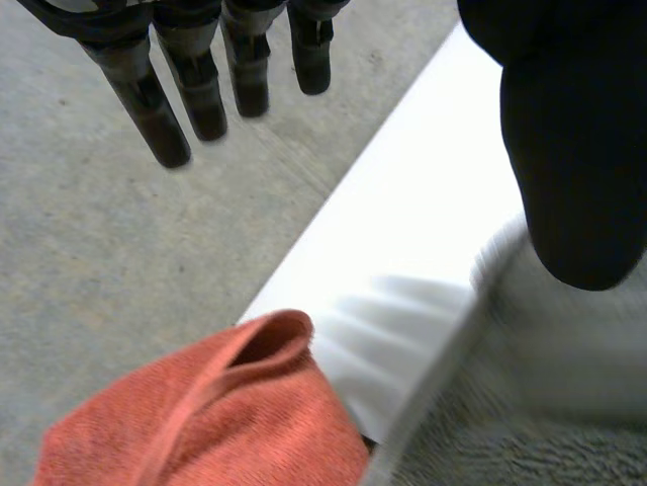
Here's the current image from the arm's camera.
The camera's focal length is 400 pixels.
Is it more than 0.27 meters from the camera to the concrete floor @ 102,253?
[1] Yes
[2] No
1
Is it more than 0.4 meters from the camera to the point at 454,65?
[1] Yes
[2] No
1
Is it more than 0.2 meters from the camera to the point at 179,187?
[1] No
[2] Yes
2
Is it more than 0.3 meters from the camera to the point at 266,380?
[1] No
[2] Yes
1
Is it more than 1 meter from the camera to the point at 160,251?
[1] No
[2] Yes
1
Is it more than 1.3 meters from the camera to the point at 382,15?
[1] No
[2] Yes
1
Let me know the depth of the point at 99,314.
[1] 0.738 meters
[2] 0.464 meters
2
